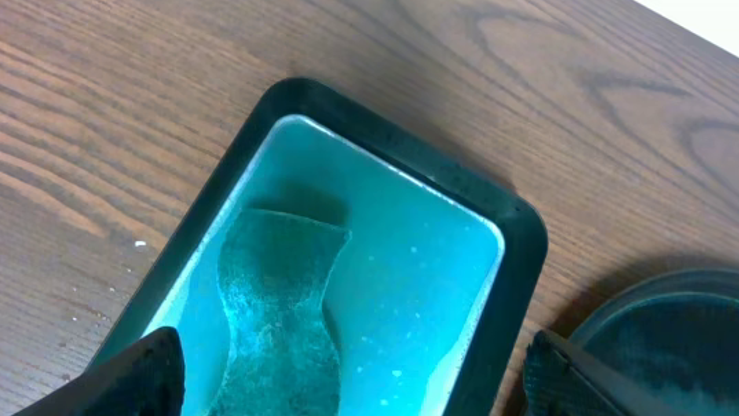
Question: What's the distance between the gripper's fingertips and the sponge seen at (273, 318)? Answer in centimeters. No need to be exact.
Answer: Roughly 14 cm.

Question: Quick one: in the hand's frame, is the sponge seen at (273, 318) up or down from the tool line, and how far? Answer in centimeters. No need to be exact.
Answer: 9 cm down.

